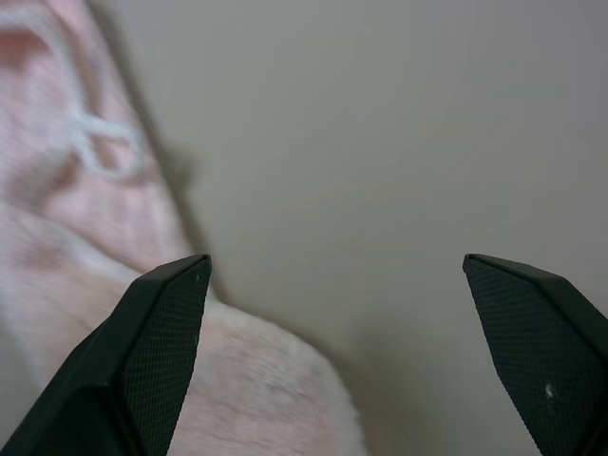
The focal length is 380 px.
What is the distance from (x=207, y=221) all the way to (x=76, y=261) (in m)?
0.063

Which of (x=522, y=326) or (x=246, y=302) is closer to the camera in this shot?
(x=522, y=326)

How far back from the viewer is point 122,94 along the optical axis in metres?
0.193

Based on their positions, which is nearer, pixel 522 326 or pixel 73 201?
pixel 522 326

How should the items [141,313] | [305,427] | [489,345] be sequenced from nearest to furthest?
1. [141,313]
2. [489,345]
3. [305,427]

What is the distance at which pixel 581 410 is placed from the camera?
0.202 ft

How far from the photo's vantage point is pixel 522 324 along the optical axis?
78mm

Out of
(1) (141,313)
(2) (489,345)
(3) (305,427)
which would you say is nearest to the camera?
(1) (141,313)

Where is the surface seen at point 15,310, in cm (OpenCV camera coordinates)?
(-12.9, 3.7, 16.9)

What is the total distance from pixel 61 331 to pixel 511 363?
171 mm

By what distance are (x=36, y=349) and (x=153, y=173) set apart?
0.093 meters

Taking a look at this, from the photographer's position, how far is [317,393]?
144mm

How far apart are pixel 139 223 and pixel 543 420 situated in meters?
0.160

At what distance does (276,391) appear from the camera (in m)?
0.140

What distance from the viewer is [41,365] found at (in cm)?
16.1

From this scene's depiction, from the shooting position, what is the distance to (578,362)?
0.205 feet

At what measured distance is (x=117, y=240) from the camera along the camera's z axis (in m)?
0.169

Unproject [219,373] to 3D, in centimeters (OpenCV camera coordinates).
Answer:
(-3.0, 5.6, 14.3)

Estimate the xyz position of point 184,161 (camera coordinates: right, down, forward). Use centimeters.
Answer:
(-5.5, -3.2, 18.0)

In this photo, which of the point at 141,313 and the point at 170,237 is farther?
the point at 170,237

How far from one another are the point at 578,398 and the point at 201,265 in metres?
0.082

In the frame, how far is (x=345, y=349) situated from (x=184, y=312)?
0.089m

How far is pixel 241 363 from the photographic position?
0.470ft
